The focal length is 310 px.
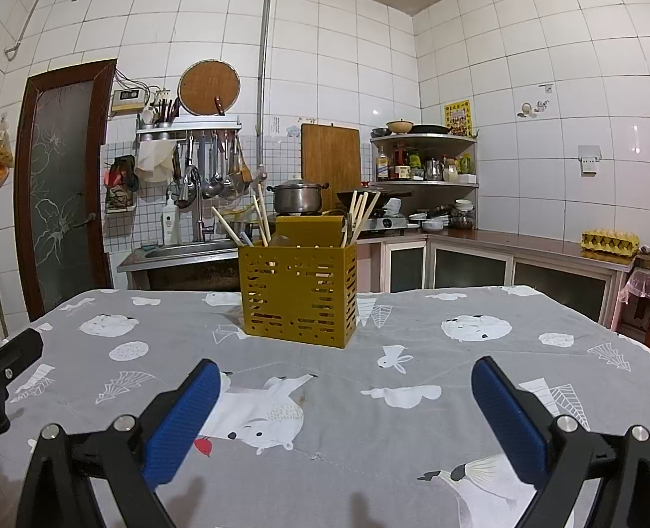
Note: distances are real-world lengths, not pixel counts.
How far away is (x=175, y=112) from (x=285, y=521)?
178.7 cm

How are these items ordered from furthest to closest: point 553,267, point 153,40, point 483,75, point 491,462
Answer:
point 483,75, point 153,40, point 553,267, point 491,462

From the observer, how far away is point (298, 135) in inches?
71.24

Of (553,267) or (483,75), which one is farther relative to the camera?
(483,75)

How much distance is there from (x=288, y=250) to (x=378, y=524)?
31.9 cm

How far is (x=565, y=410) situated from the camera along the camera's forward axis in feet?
0.648

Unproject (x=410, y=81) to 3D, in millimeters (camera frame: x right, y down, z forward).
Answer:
(685, -1516, 2152)

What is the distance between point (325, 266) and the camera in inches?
14.94

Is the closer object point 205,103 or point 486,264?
point 486,264

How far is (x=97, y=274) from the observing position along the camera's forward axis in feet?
4.529

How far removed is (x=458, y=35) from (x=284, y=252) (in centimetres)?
244.5

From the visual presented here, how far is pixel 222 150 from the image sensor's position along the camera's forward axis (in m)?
1.536

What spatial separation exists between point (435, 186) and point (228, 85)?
1.555m

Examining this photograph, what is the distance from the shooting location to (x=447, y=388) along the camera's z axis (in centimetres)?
27.6

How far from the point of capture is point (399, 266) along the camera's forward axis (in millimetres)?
1597

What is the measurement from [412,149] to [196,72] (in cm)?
154.1

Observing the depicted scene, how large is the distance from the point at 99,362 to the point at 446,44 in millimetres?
2728

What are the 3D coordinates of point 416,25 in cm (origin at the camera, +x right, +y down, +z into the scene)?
(77.4, -214.1, 203.9)

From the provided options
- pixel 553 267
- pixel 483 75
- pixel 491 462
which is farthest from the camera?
pixel 483 75

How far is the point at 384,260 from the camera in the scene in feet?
5.050

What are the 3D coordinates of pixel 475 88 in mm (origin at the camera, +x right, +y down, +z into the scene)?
(1052, -1265, 1735)

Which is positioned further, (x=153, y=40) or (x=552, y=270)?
(x=153, y=40)

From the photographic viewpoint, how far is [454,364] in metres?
0.319
